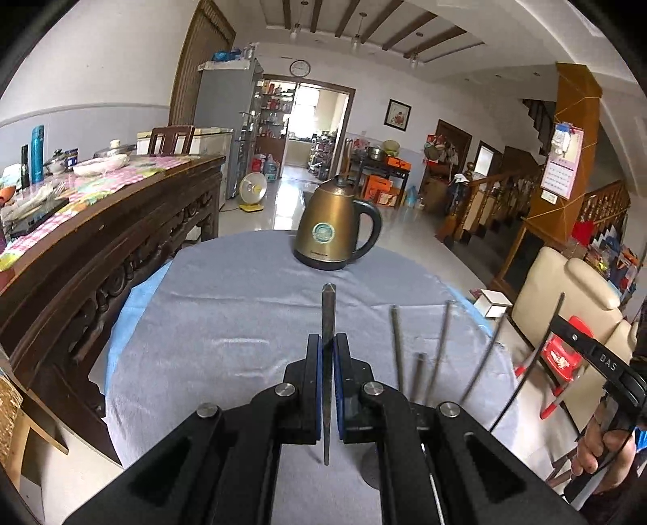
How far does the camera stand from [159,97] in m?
1.375

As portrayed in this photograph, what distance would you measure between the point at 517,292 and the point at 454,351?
6.703 ft

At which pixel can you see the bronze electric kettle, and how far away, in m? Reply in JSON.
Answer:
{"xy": [333, 226], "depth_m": 0.590}

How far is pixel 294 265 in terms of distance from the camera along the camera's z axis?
24.79 inches

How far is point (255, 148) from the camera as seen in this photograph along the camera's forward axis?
3.934 meters

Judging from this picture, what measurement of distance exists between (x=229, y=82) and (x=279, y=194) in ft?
5.750

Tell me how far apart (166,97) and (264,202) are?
5.825ft

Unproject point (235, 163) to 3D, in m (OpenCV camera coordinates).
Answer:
(-1.035, -1.348, 2.599)

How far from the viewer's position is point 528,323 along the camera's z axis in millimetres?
1471

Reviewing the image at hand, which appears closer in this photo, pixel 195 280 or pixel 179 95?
pixel 195 280

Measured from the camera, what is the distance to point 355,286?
60.5cm

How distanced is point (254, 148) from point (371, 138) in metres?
2.170

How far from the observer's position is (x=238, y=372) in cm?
33.6

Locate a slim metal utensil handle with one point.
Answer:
(326,323)

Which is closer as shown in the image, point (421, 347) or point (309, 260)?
point (421, 347)

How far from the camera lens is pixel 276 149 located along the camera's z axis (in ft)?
13.389

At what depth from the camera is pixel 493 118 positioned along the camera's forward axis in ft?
12.225

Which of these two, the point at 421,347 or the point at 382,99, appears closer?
the point at 421,347

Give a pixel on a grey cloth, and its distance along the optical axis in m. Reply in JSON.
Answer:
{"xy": [227, 323], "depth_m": 0.412}

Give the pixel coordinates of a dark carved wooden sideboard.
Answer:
(101, 250)

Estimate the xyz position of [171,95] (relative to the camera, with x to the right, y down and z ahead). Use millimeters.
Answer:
(-1445, -1735, 1548)
